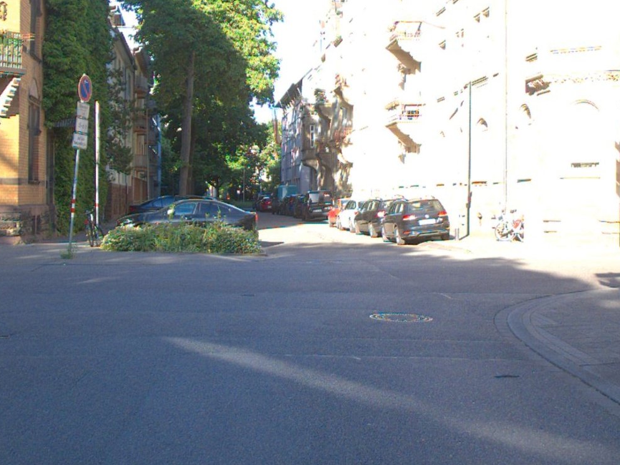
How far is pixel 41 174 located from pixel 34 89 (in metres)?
2.60

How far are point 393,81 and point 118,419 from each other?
154 feet

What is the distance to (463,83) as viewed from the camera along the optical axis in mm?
39742

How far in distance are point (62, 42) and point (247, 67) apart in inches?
657

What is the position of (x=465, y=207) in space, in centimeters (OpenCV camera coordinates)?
(575, -90, 3726)

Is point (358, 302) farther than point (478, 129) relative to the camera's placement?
No

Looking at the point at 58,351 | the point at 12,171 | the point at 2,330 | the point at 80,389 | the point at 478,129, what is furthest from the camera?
the point at 478,129

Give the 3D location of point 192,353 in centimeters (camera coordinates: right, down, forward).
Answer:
(-107, 105, 930)

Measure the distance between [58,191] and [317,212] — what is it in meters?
28.7

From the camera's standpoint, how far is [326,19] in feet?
258

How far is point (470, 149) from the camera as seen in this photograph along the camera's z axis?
120 feet

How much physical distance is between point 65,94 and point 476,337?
76.4 feet

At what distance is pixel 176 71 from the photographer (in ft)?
166

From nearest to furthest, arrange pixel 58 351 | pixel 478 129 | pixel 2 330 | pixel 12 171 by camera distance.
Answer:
pixel 58 351
pixel 2 330
pixel 12 171
pixel 478 129

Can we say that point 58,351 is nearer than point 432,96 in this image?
Yes

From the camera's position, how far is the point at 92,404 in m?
7.12

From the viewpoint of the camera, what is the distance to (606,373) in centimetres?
861

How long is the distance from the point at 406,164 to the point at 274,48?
28.5 ft

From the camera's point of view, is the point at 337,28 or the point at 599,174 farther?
the point at 337,28

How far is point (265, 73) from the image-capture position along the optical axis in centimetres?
4728

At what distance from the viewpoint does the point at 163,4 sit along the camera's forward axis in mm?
45820

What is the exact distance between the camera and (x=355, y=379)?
26.6ft

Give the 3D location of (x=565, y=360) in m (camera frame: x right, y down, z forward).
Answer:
(2.36, 1.12, 9.31)
